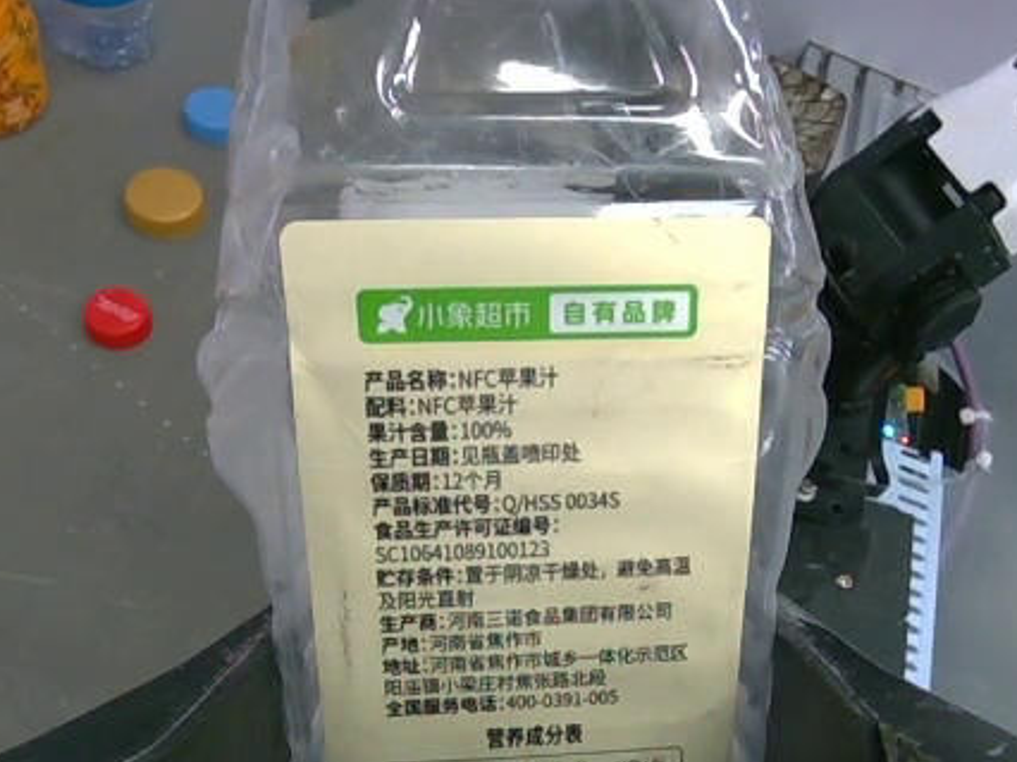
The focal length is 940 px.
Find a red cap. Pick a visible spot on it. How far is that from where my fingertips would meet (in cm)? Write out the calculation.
Where the fingertips would meet: at (533, 616), depth ≈ 14.9 cm
Red cap: at (120, 321), depth ≈ 44.1 cm
Forward = object depth - fingertip depth = 44.1 - 14.9 = 29.2 cm
Right of the fingertips ≈ -19.4 cm
Down from the fingertips ≈ -10.2 cm
Distance = √(forward² + right² + down²) = √(29.2² + (-19.4)² + (-10.2)²) = 36.5 cm
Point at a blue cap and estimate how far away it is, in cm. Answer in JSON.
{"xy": [211, 106], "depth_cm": 52.2}
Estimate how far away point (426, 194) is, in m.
0.094
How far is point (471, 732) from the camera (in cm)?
11.1
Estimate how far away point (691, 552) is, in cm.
10.6
